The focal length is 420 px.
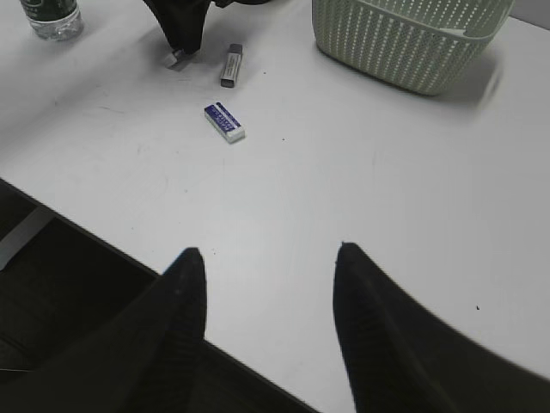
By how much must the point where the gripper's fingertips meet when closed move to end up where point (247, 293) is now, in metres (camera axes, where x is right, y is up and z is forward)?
(-0.022, -0.057, 0.217)

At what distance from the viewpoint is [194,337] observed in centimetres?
10.4

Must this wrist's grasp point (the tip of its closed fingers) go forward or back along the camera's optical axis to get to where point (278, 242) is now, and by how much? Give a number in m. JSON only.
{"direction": "forward", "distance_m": 0.245}

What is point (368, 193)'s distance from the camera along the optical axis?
40.1 cm

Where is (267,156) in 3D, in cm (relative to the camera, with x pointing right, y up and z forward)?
(-0.9, 3.5, 42.0)

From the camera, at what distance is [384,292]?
0.299 ft

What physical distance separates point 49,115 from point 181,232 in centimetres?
19.9

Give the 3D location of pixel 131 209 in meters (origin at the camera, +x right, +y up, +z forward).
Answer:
(-0.129, -0.017, 0.377)

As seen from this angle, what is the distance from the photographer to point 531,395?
0.057m

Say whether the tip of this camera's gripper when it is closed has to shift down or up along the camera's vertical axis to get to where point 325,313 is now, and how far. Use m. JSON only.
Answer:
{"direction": "down", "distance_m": 0.071}

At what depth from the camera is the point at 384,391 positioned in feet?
0.261

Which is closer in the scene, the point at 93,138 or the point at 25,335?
the point at 93,138

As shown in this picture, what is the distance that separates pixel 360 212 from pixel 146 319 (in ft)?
1.061

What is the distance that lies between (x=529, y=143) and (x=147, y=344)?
48.5 cm

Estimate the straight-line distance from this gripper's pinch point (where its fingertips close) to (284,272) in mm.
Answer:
233

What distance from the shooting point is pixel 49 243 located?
1.182 metres

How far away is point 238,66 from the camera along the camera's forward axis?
486 millimetres

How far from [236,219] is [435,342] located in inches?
12.19

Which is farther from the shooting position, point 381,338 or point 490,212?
point 490,212

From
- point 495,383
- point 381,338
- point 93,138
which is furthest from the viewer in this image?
point 93,138

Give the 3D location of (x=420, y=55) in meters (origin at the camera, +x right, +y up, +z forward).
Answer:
(0.149, 0.140, 0.438)

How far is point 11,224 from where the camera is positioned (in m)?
1.206

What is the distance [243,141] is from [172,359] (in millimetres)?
356

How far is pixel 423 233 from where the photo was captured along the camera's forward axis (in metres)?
0.379

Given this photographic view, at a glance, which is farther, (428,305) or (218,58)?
(218,58)

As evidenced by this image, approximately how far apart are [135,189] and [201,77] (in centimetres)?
16.3

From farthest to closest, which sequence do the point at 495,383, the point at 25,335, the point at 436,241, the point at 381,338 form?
the point at 25,335 > the point at 436,241 > the point at 381,338 > the point at 495,383
